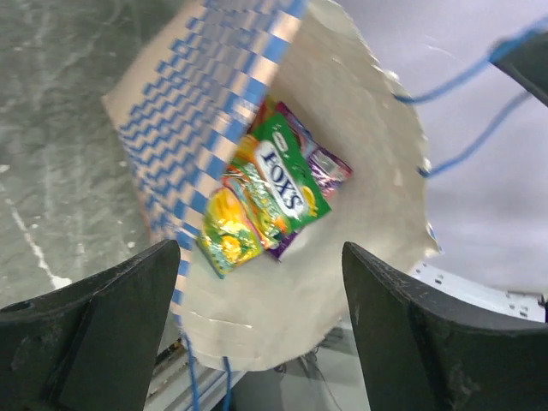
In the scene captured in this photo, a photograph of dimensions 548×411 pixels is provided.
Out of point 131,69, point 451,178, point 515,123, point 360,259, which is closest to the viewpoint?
point 360,259

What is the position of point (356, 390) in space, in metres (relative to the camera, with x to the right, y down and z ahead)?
(0.268, 0.585, 1.067)

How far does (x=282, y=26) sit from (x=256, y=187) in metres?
0.222

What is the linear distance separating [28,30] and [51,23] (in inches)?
0.99

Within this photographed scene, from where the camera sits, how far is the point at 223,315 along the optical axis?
1.127ft

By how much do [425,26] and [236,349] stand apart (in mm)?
630

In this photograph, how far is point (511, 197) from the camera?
0.630 meters

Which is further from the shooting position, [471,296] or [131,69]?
[471,296]

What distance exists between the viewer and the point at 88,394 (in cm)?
8.0

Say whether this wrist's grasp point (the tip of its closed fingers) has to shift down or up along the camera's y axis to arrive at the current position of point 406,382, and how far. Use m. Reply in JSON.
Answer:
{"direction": "down", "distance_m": 0.021}

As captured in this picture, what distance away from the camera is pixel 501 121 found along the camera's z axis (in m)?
0.590

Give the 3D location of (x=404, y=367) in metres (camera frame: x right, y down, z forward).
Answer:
(0.030, 0.037, 0.076)

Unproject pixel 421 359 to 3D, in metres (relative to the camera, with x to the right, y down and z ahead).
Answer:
(0.030, 0.031, 0.067)

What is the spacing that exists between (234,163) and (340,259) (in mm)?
165

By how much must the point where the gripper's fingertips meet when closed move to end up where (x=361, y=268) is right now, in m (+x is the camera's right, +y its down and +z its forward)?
(0.029, 0.002, -0.036)

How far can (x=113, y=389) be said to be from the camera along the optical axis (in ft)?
0.296

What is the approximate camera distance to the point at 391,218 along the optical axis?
36.1 cm

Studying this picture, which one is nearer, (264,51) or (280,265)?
(264,51)

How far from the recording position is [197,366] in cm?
43.1

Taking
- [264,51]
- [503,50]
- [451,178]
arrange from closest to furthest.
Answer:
[264,51]
[503,50]
[451,178]

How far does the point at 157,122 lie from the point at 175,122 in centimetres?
3.1

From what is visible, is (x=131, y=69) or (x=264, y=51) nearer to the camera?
(x=264, y=51)

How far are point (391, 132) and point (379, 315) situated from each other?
25.3cm

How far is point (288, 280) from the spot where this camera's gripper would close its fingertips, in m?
0.268

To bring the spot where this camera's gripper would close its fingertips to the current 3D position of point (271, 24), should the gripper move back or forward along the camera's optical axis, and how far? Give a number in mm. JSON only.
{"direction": "forward", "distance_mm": 33}

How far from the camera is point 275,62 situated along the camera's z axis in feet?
0.584

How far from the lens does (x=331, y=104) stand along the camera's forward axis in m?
0.363
